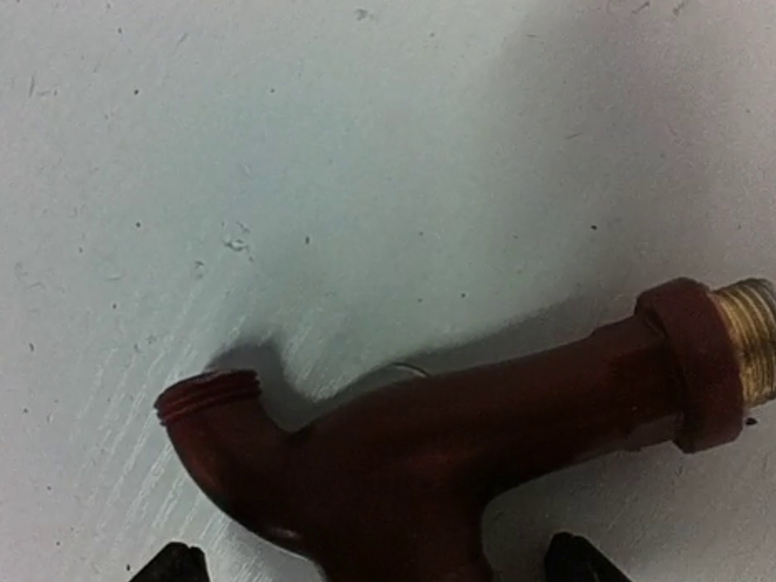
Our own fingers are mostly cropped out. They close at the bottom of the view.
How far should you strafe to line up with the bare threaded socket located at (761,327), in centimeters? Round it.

right by 6

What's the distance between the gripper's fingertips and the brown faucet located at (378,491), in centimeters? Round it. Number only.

2

